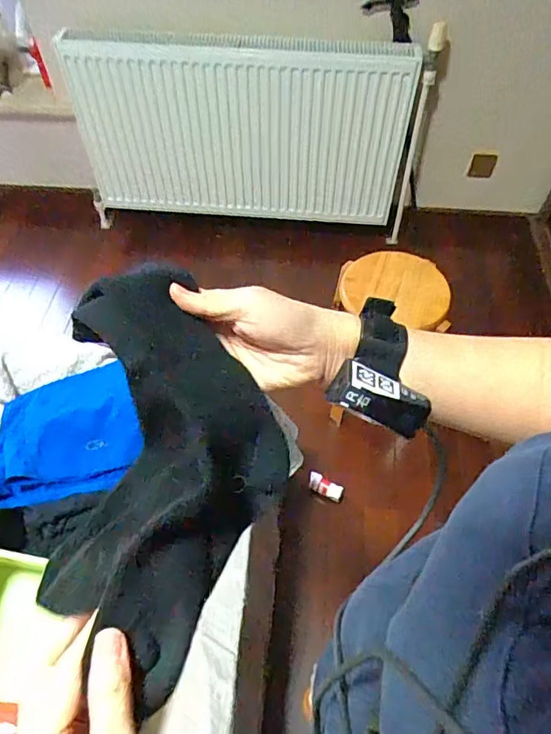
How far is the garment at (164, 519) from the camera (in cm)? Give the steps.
Endpoints: (195, 282), (142, 719)
True size: about 26.3 cm
Apparent size = sqrt((195 - 142)^2 + (719 - 282)^2) = 440 px
Focal length: about 520 px
Depth = focal length * true size / apparent size = 520 * 26.3 / 440 = 31.1 cm
